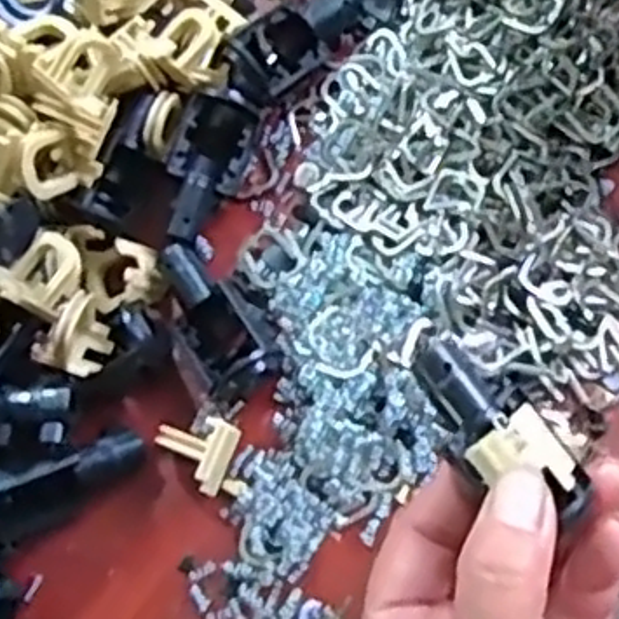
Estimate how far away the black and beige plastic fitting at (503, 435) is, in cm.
24.8
